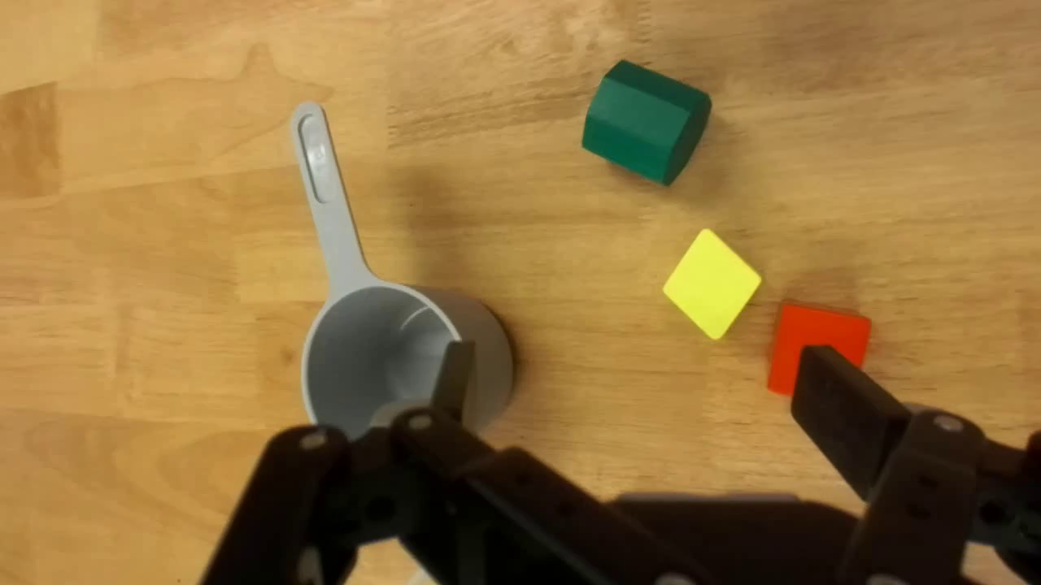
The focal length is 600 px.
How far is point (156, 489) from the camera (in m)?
0.391
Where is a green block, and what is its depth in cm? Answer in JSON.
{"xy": [648, 110], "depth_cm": 22.1}
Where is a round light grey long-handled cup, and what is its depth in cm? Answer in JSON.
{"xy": [388, 323], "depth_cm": 29.6}
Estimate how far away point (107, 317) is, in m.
0.400
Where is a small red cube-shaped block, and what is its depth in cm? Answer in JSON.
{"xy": [811, 326], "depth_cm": 20.8}
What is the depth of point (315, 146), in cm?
25.9
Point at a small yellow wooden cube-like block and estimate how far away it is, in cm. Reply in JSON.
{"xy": [713, 283], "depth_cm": 21.8}
